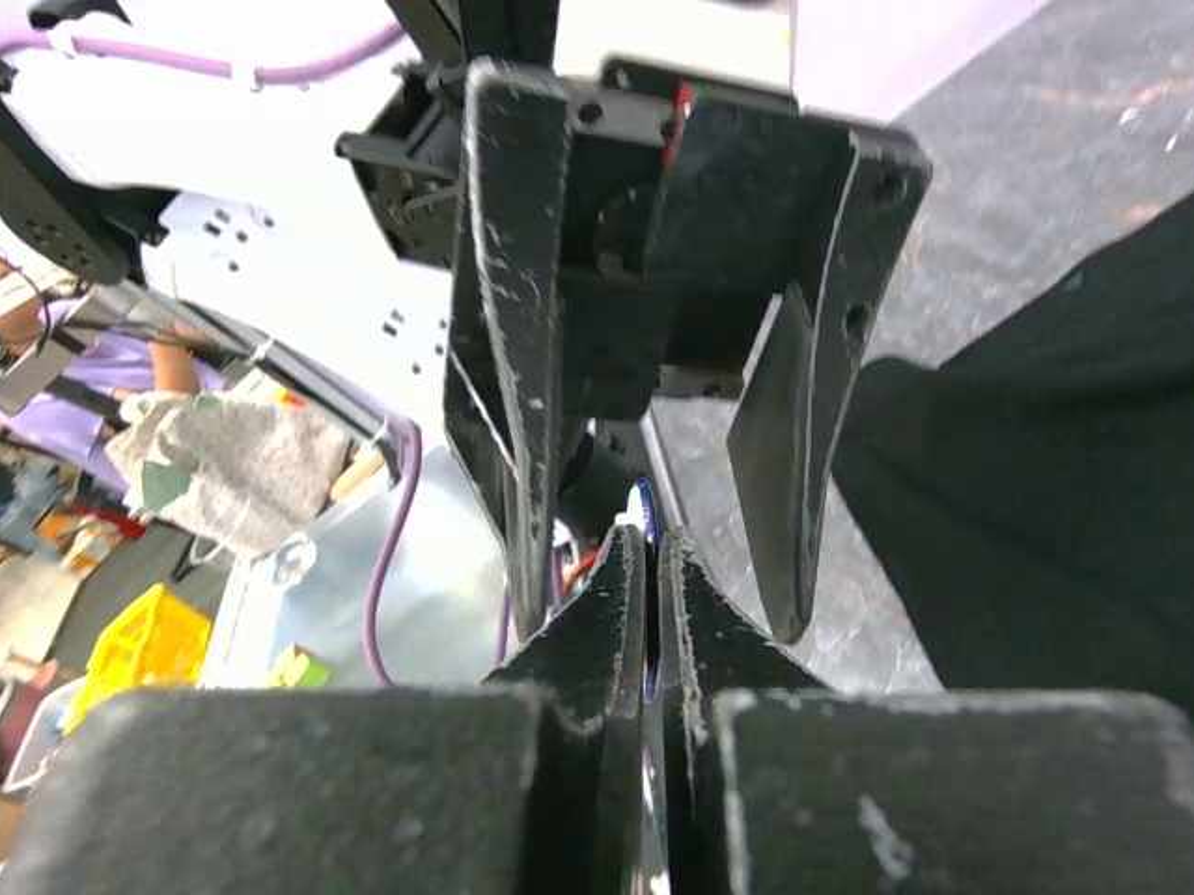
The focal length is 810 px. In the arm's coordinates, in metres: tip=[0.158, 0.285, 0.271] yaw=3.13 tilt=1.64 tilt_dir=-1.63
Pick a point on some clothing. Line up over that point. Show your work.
Clothing: pixel (1120, 485)
Spot straight below the gripper: (1048, 884)
Gap right in the image ≈ 0.085 m
Gap up in the image ≈ 0.156 m
Image right, in the arm's axes = (cos(yaw), sin(yaw)) = (cos(3.13), sin(3.13)) = (-1.000, 0.012)
Image up, in the arm's axes = (-sin(yaw), cos(yaw)) = (-0.012, -1.000)
Move = gap right × image right + gap up × image up = 0.085 × (-1.000, 0.012) + 0.156 × (-0.012, -1.000) = (-0.087, -0.155) m
New position = tip + move = (0.158, 0.285) + (-0.087, -0.155) = (0.071, 0.130) m
Length of the move = √((-0.087)² + (-0.155)²) = 0.178 m
Lined up before the move (within 0.02 m)? 0.178 ≥ 0.02, so no
